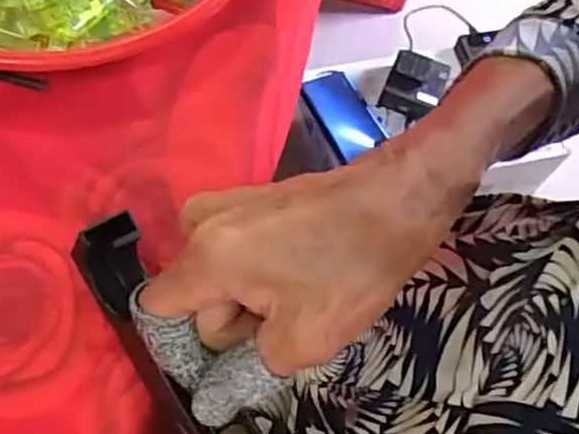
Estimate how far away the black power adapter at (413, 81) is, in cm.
84.5
